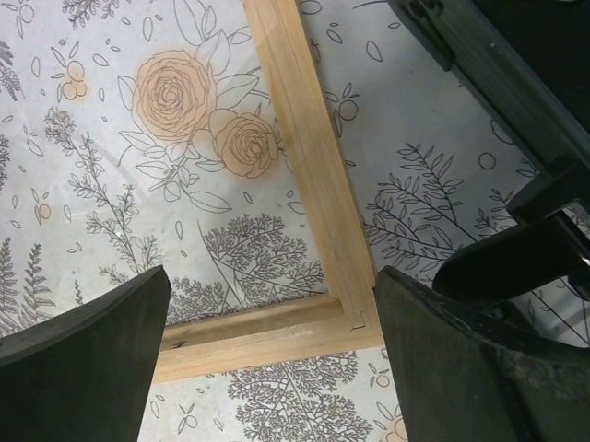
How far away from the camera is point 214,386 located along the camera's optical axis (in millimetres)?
192

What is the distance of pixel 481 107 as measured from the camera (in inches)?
5.88

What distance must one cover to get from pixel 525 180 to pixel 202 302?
0.144 m

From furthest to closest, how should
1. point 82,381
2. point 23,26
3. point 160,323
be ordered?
1. point 23,26
2. point 160,323
3. point 82,381

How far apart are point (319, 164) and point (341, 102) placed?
0.084 ft

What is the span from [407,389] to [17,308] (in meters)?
0.209

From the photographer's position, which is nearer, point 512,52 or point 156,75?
point 512,52

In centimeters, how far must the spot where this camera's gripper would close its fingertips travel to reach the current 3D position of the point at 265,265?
2.8

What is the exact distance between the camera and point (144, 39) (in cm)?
17.1

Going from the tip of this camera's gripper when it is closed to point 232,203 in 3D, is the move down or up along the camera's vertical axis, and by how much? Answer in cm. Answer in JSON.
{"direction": "up", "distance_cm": 2.8}

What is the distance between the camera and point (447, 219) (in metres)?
0.158

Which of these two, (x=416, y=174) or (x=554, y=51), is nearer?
(x=554, y=51)

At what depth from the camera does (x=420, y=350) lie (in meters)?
0.103

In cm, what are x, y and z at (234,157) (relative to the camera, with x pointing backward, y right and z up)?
(-17.1, -2.6, 2.7)

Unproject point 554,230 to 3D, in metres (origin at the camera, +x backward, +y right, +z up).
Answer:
(-0.112, 0.071, -0.003)

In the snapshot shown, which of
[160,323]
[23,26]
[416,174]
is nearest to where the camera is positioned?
[160,323]

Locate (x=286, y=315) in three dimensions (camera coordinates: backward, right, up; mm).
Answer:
(-176, -4, -42)

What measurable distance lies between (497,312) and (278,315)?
86 millimetres

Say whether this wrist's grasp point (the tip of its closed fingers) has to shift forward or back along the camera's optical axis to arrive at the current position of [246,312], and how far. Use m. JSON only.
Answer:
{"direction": "forward", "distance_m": 0.033}

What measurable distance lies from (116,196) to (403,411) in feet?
0.498

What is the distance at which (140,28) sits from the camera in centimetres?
17.0

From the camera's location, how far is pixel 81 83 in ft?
0.591

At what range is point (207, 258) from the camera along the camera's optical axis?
182mm

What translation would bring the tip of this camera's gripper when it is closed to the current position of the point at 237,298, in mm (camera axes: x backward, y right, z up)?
(-33, -17, -16)

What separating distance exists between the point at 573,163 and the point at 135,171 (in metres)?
0.165

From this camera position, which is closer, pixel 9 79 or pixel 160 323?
pixel 160 323

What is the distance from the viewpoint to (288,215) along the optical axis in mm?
171
